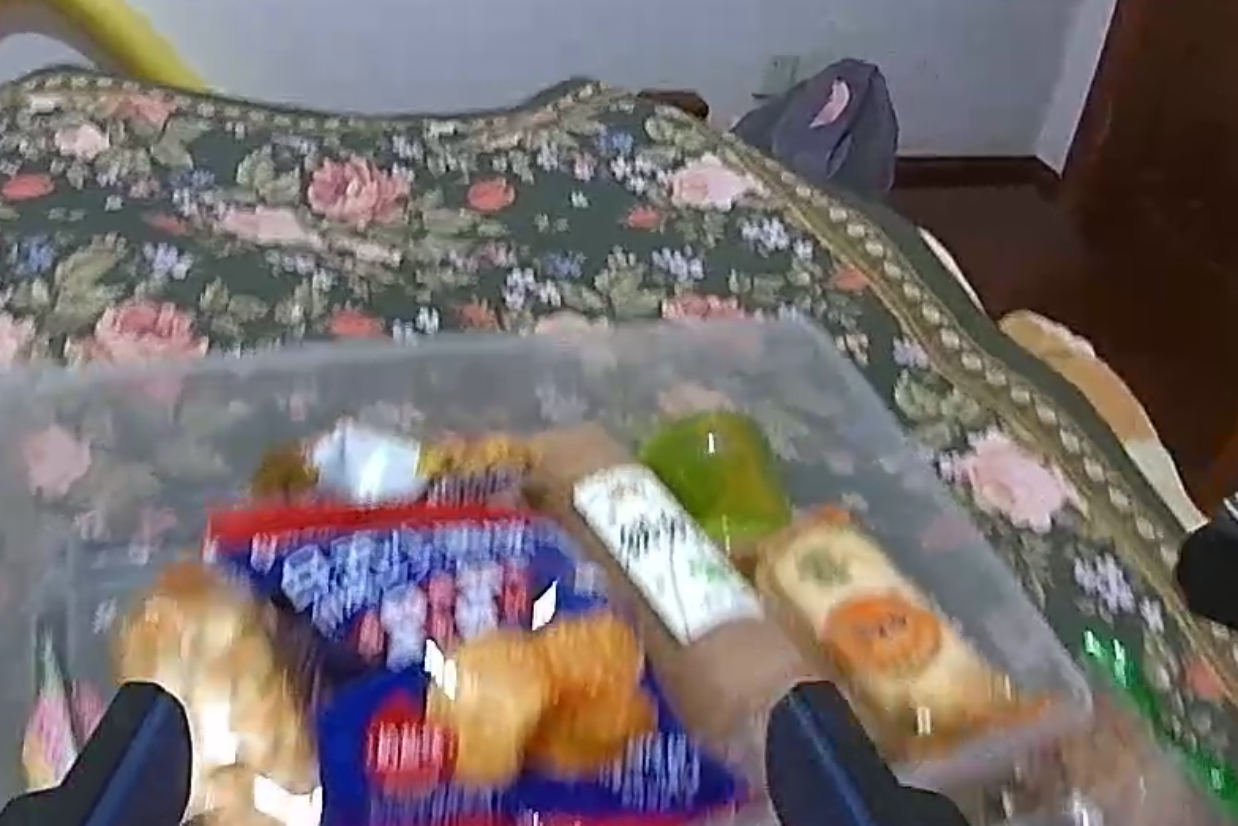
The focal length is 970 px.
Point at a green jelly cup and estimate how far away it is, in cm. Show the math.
Position in the image: (716, 471)
Endpoints: (676, 420), (778, 530)
Apparent size = √((778 - 676)² + (530 - 420)²) = 150 px
Physical size ≈ 4.5 cm
Distance = focal length × physical size / apparent size = 970 × 4.5 / 150 = 29.1 cm
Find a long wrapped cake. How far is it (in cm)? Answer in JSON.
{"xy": [665, 555], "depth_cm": 23.3}
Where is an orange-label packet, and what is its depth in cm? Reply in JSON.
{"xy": [878, 642], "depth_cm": 22.4}
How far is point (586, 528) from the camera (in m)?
0.25
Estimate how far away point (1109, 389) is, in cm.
42.7
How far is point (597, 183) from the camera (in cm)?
55.3
